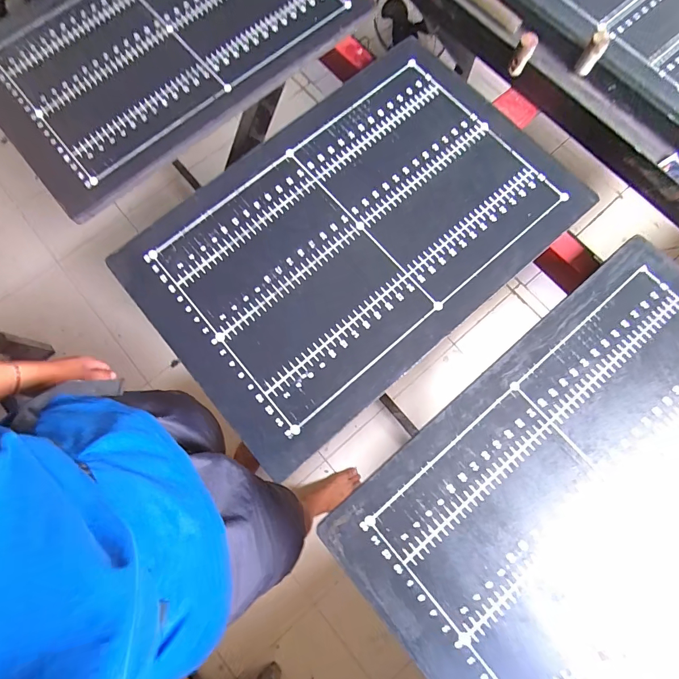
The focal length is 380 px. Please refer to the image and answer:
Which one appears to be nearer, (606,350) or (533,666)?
(533,666)

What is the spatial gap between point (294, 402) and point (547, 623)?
1.259 ft

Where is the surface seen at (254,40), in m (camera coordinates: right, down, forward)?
(-0.143, -0.504, 0.638)

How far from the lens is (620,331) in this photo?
0.506 meters

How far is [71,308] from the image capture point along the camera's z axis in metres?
1.609

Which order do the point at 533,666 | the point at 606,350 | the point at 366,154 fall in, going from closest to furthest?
the point at 533,666, the point at 606,350, the point at 366,154

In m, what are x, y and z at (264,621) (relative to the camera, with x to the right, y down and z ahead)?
(-0.240, 0.899, 1.210)

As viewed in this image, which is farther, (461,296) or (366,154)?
(366,154)

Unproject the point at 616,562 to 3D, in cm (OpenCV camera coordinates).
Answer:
(32.7, 26.3, 44.7)

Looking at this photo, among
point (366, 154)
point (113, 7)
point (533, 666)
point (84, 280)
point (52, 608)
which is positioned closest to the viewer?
point (52, 608)

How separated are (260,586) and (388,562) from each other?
21.2 centimetres

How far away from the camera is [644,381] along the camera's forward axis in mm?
488

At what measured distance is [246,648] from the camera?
1.187m

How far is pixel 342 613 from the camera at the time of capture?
47.35 inches

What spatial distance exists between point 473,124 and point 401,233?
21.3 centimetres

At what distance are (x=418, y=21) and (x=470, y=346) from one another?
127.8 cm

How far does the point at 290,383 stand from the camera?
495 mm

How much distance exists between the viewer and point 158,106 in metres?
0.619

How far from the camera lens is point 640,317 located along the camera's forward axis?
509 mm

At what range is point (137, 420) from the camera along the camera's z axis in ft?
1.593

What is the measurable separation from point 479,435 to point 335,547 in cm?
22.3

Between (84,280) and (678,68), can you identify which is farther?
(84,280)

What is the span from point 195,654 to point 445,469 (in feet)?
1.090
